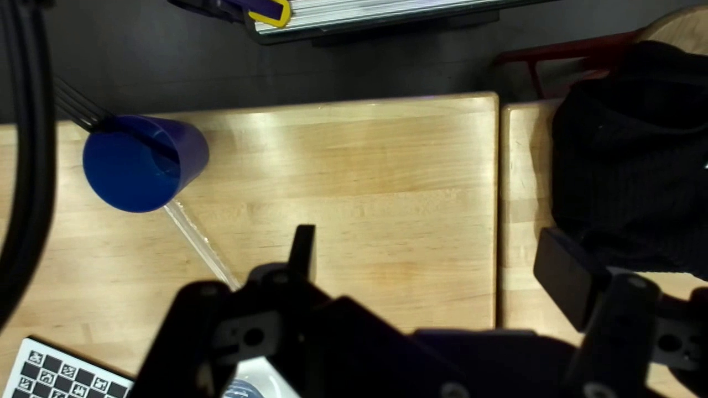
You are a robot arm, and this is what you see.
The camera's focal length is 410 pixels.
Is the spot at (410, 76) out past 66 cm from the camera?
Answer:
yes
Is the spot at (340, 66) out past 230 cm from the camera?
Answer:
no
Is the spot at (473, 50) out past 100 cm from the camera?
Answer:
yes
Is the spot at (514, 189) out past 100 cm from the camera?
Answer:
no
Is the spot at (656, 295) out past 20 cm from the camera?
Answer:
no
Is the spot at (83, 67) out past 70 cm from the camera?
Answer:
yes
